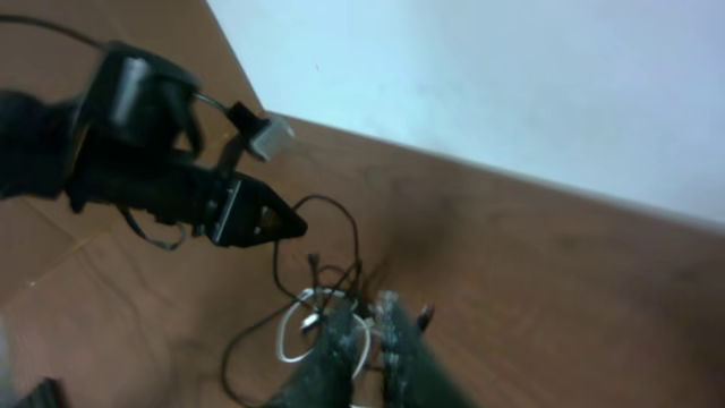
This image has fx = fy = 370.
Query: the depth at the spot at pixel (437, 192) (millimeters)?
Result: 687 millimeters
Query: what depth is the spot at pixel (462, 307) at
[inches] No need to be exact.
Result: 20 inches
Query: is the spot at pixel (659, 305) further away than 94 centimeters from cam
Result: no
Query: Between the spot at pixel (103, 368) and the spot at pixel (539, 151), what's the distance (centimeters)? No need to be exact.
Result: 80 centimeters
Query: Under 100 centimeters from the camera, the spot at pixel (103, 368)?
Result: yes
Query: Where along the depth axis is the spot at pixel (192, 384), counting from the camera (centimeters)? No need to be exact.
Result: 54 centimeters
